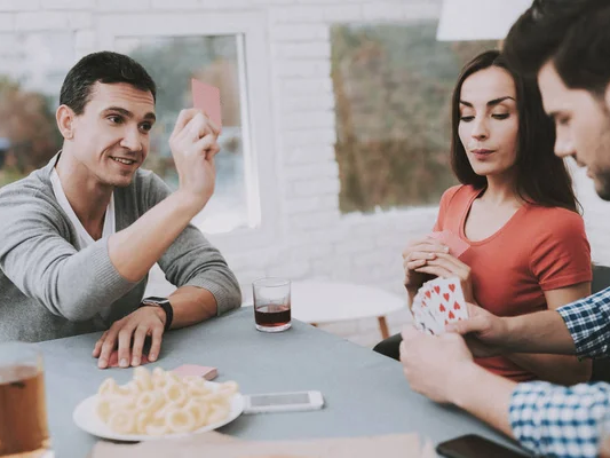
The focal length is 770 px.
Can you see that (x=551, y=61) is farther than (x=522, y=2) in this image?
No

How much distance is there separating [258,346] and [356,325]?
210cm

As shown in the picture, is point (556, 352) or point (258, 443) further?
point (556, 352)

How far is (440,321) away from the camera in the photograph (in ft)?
5.32

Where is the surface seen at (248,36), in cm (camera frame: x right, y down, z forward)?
(-25, -85, 340)

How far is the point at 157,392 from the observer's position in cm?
114

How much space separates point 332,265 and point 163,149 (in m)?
0.93

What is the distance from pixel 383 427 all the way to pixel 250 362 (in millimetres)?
404

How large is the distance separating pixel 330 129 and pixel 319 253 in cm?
57

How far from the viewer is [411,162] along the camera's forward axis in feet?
12.8

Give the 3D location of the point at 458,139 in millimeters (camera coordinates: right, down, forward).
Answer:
(407, -238, 2053)

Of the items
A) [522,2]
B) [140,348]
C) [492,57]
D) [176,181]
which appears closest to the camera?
[140,348]

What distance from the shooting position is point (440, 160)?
3944mm

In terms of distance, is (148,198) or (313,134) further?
(313,134)

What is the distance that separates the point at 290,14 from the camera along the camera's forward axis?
11.1 feet

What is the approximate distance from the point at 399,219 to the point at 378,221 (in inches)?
4.4

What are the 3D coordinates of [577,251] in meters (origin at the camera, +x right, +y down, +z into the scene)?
(0.62, 0.05, 1.75)

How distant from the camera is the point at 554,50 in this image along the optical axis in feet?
4.02

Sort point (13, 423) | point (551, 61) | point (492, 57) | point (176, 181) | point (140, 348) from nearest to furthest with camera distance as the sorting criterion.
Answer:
point (13, 423), point (551, 61), point (140, 348), point (492, 57), point (176, 181)

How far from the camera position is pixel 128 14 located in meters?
3.21

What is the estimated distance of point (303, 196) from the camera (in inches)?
139

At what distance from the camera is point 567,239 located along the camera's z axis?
1751 millimetres

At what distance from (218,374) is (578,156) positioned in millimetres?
729
